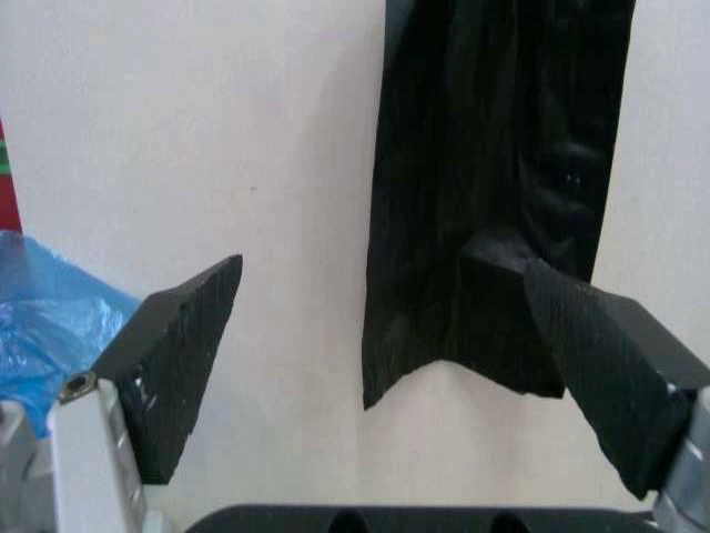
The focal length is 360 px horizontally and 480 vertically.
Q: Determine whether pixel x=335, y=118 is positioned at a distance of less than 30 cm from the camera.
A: No.
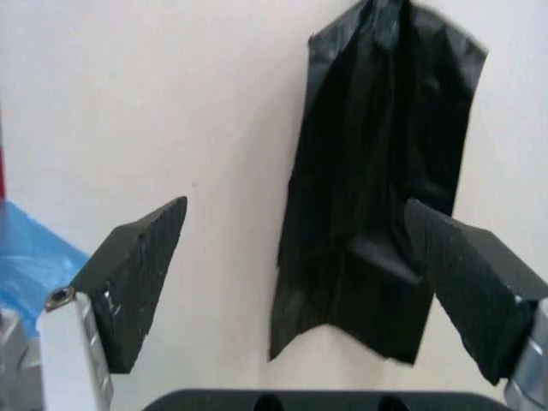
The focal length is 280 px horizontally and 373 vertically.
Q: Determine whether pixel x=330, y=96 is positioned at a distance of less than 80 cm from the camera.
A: Yes.
